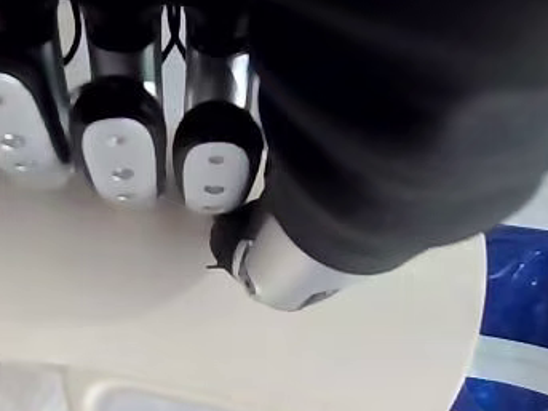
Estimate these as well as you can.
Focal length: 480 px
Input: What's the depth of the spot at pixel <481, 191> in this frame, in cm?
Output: 7.1 centimetres
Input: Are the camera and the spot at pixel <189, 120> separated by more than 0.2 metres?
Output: No
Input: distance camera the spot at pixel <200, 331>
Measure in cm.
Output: 14.5 centimetres
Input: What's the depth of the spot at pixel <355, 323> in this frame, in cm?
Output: 15.4 centimetres
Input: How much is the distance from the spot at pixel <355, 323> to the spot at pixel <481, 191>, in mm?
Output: 92 millimetres
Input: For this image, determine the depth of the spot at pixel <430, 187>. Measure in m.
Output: 0.067 metres
